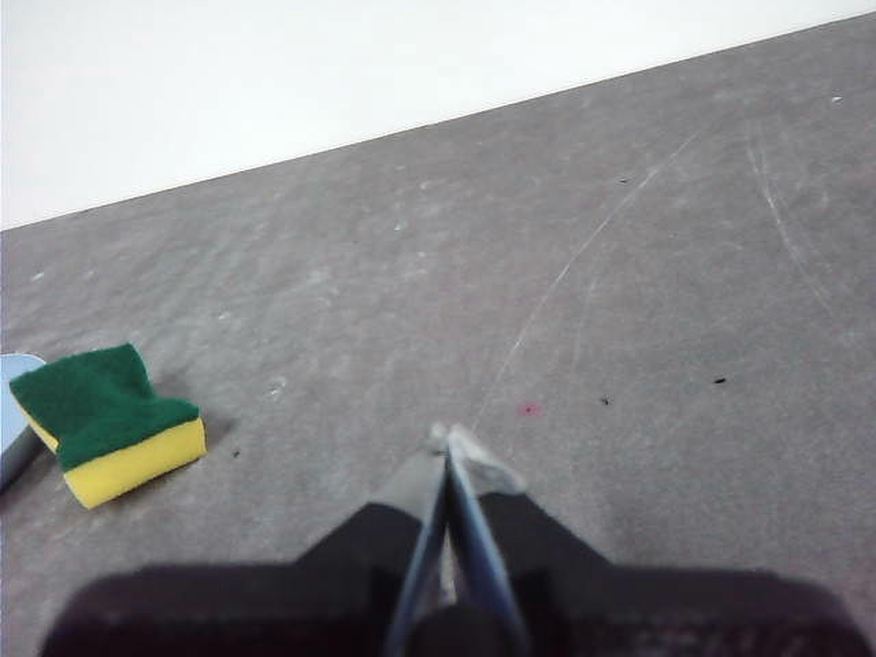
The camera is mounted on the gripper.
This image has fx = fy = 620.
Quick one: is the sponge farther from the lens than the faint curved scratch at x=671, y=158, or closer?
Closer.

Going by the picture alone, is the sponge up or down from the faint curved scratch? One word.
Down.

Is the faint curved scratch right or left of the gripper's fingertips from this viewpoint?
Right.

The sponge is the destination. Which way should the faint curved scratch be pushed: left or right?
Left.

